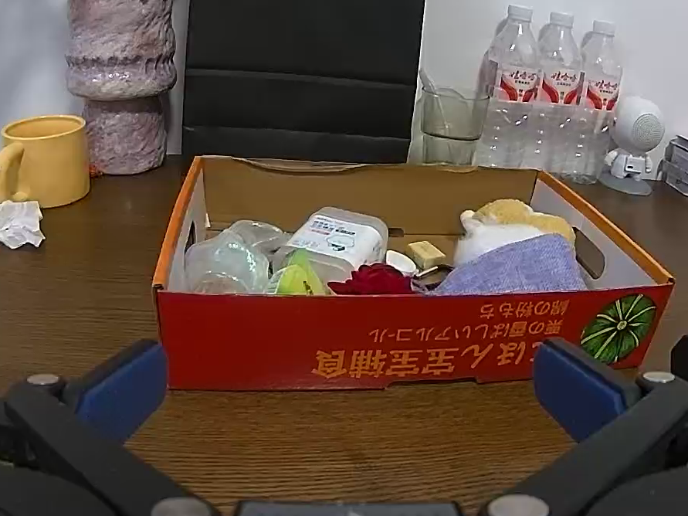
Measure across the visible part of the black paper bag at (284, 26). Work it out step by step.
Actual span ≈ 24.5 cm
Edge pixels: (189, 19), (420, 38)
Span in the image = sqrt((420 - 189)^2 + (38 - 19)^2) = 232 px
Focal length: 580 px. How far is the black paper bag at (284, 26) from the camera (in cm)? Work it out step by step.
Distance from the camera = focal length * actual span / span in the image = 580 * 24.5 / 232 = 61.2 cm
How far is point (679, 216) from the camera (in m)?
0.66
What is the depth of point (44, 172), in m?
0.51
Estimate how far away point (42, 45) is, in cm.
66.3
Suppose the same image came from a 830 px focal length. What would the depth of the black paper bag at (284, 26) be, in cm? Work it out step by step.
Distance from the camera = focal length * actual span / span in the image = 830 * 24.5 / 232 = 87.7 cm
